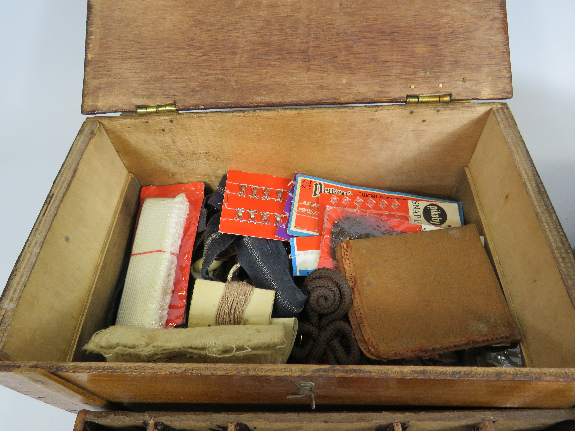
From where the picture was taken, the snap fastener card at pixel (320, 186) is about 39.3 cm away.
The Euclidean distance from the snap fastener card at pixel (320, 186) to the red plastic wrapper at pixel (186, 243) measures 11.7 cm.
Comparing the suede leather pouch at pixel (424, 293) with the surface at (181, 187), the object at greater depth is the surface at (181, 187).
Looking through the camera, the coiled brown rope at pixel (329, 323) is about 33.8 cm away.
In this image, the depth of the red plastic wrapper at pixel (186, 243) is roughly 37.6 cm.
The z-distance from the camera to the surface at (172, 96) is 35.0 cm.
